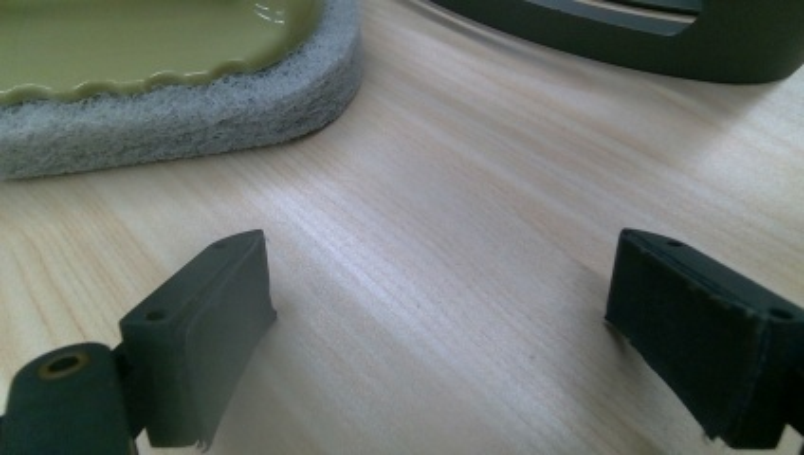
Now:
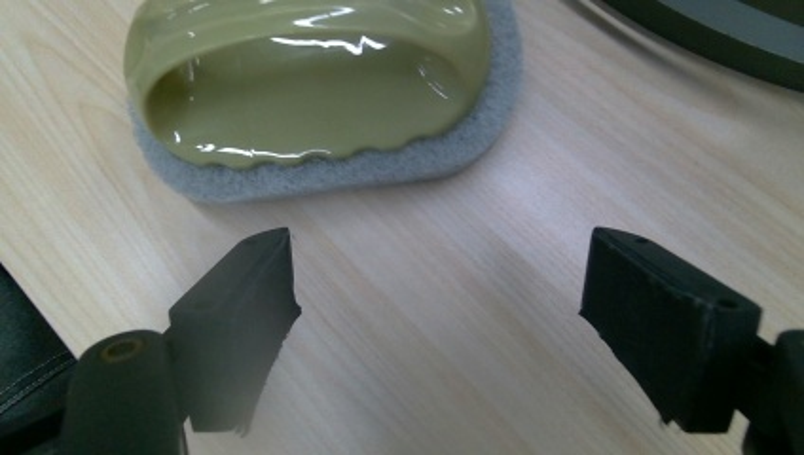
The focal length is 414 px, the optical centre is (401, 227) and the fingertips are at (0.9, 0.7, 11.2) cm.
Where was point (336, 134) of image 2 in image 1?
[127, 63]
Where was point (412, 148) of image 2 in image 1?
[224, 81]
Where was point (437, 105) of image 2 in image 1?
[256, 28]
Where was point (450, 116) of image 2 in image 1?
[271, 42]
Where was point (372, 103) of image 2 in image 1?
[177, 25]
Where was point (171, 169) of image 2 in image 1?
out of view
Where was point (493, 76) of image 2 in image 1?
[325, 12]
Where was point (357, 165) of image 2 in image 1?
[152, 100]
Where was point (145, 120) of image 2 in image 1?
out of view
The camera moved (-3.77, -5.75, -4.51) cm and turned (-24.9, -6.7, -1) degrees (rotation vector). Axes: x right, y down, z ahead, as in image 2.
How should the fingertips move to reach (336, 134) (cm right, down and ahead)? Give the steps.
Same point in image 1: (127, 63)
Lens distortion: small
With the camera's turn undone = (127, 63) rotated by (24.9, 6.7, 1) degrees = (122, -187)
Parallax in y = -187 - 134 = -321 px
Pixels from centre = -187 - 227 = -414 px
Depth = (focal length × move down - pixels from centre × move ahead) / parallax = (414 × (-5.75) - (-414) × (-4.51)) / (-321) = (-2380.5 - 1867.14) / (-321) = -4247.64 / (-321) = 13.2 cm
Right of the camera = (x - centre x) × depth / focal length = (336 - 401) × 13.2 / 414 = -2.1 cm
Down from the camera = (y - centre y) × depth / focal length = (134 - 227) × 13.2 / 414 = -3.0 cm
Offset = (right, down, depth) - fingertips = (-2.1, -3.0, 13.2) - (0.9, 0.7, 11.2) = (-3.0, -3.7, 2.0) cm
Would the fingertips close on that exact spot? no
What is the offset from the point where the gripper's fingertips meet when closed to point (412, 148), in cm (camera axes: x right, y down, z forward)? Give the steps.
Same point in image 1: (224, 81)
Lens distortion: small
With the camera's turn undone = (224, 81) rotated by (24.9, 6.7, 1) degrees = (240, -165)
Parallax in y = -165 - 148 = -313 px
Pixels from centre = -165 - 227 = -392 px
Depth = (focal length × move down - pixels from centre × move ahead) / parallax = (414 × (-5.75) - (-392) × (-4.51)) / (-313) = (-2380.5 - 1767.92) / (-313) = -4148.42 / (-313) = 13.3 cm
Right of the camera = (x - centre x) × depth / focal length = (412 - 401) × 13.3 / 414 = 0.4 cm
Down from the camera = (y - centre y) × depth / focal length = (148 - 227) × 13.3 / 414 = -2.5 cm
Offset = (right, down, depth) - fingertips = (0.4, -2.5, 13.3) - (0.9, 0.7, 11.2) = (-0.5, -3.2, 2.1) cm
Would the fingertips close on that exact spot? no
